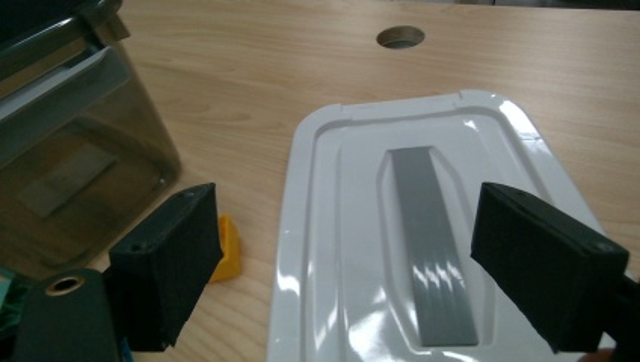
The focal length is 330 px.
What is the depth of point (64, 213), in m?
0.19
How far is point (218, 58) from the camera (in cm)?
37.7
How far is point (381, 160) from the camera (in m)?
0.22
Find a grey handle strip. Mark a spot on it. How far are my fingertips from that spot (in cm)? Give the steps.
Where the fingertips would meet: at (345, 199), depth ≈ 11.2 cm
Grey handle strip: at (443, 308), depth ≈ 15.6 cm
Forward = object depth - fingertip depth = 15.6 - 11.2 = 4.4 cm
Right of the fingertips ≈ 5.0 cm
Down from the fingertips ≈ 5.5 cm
Distance = sqrt(forward^2 + right^2 + down^2) = sqrt(4.4^2 + 5.0^2 + 5.5^2) = 8.6 cm
